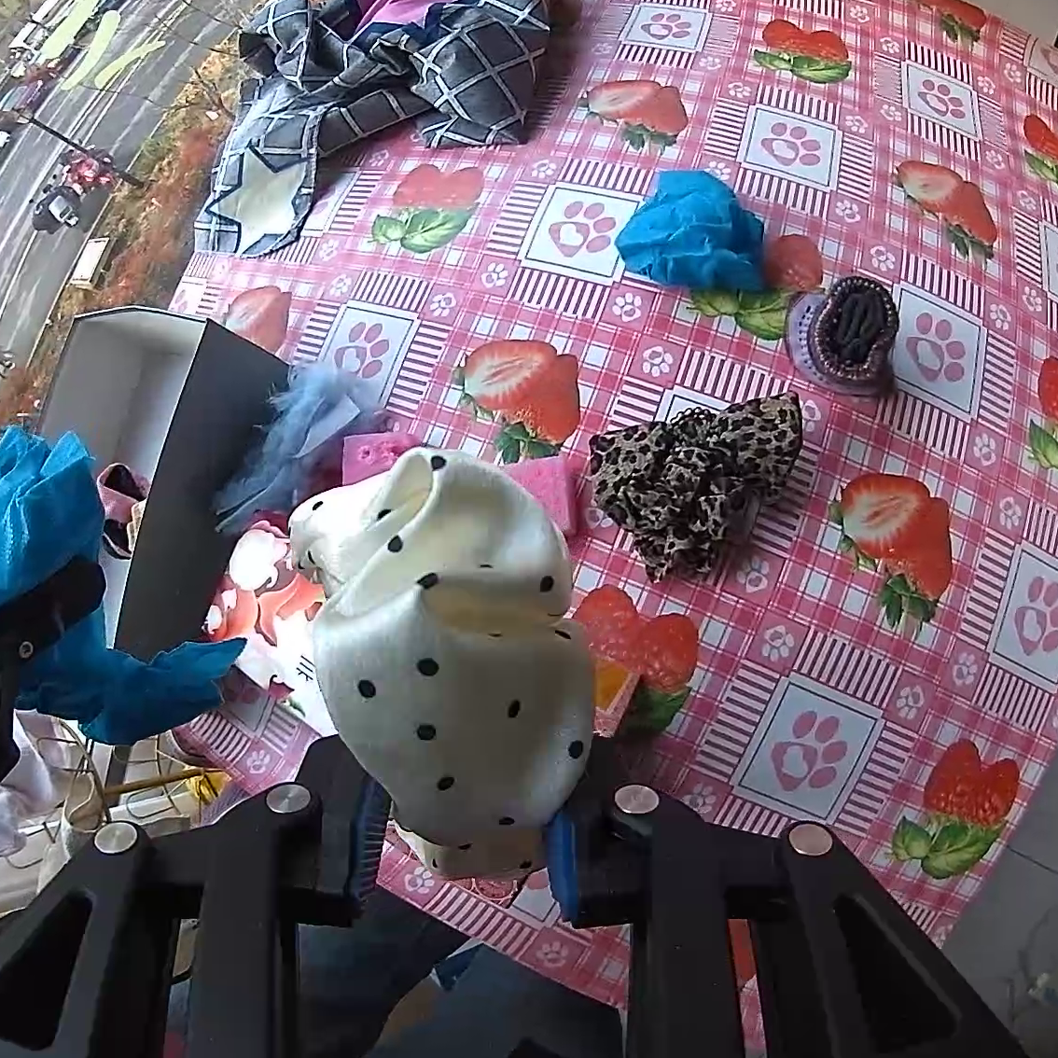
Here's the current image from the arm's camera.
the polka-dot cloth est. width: 39 mm
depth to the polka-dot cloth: 75 mm
